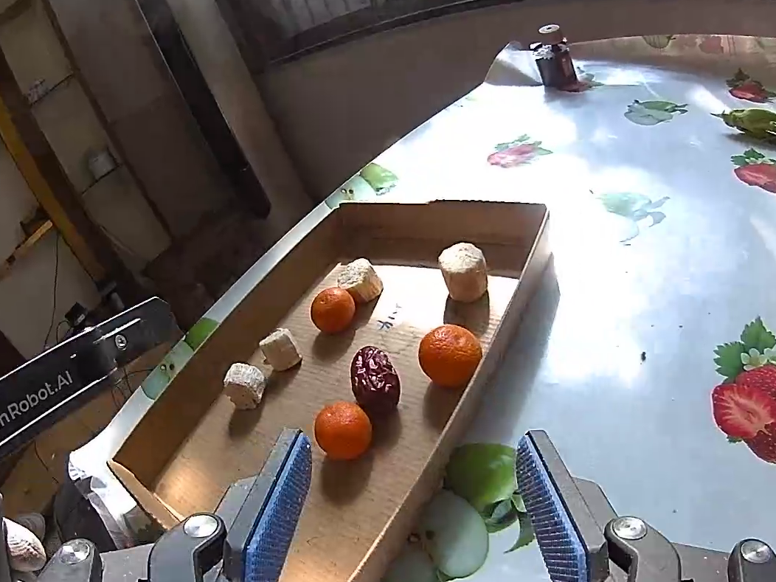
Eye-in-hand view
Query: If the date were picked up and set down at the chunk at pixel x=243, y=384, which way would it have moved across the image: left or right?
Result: left
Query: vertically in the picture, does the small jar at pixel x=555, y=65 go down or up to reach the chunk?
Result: down
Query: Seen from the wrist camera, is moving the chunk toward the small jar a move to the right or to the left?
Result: right
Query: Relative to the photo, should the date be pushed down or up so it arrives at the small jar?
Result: up
